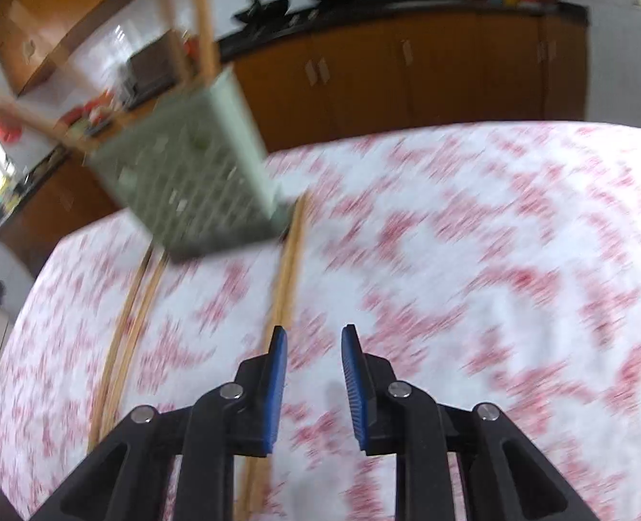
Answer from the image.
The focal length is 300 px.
Query: Camera distance of the spot at pixel (323,157)? Answer in a sentence.
Result: The scene depth at the spot at pixel (323,157) is 13.0 in.
Query: Camera distance of the spot at pixel (187,354)? Answer in a sentence.
Result: The scene depth at the spot at pixel (187,354) is 7.7 in.
Query: Camera distance of the spot at pixel (508,80)? Answer in a sentence.
Result: The scene depth at the spot at pixel (508,80) is 40.0 in.
Query: Camera distance of the spot at pixel (180,25)? Answer in a sentence.
Result: The scene depth at the spot at pixel (180,25) is 47.8 in.
Query: Camera distance of the spot at pixel (309,101)? Answer in a sentence.
Result: The scene depth at the spot at pixel (309,101) is 47.2 in.
Query: Camera distance of the spot at pixel (137,91)? Answer in a sentence.
Result: The scene depth at the spot at pixel (137,91) is 57.8 in.
Query: How far from the camera would you say the spot at pixel (524,91) is? Answer in a sentence.
Result: The image puts the spot at pixel (524,91) at a depth of 40.7 in.
Query: Any idea how far the spot at pixel (180,25) is from the spot at pixel (137,91)? Reply in plain English.
Result: Straight-line distance, the spot at pixel (180,25) to the spot at pixel (137,91): 21.4 in.
